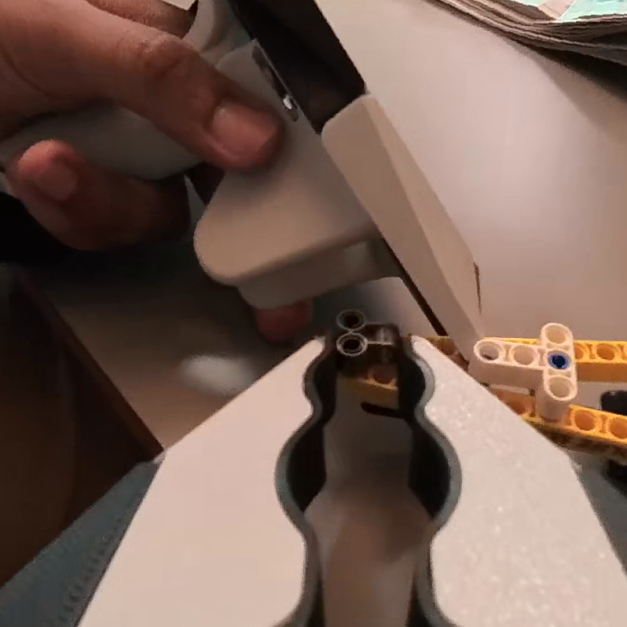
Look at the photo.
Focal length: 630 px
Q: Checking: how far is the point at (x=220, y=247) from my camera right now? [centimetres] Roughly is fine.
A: 16 cm, roughly.
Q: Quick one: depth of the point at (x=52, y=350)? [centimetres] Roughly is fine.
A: I'd estimate 27 cm.
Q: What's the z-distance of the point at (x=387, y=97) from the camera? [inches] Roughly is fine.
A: Somewhere near 12 in.
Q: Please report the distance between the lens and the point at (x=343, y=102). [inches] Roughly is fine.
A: That's 6 in.
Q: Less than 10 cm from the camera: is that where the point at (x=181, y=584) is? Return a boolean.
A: true
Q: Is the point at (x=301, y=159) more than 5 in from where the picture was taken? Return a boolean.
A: true
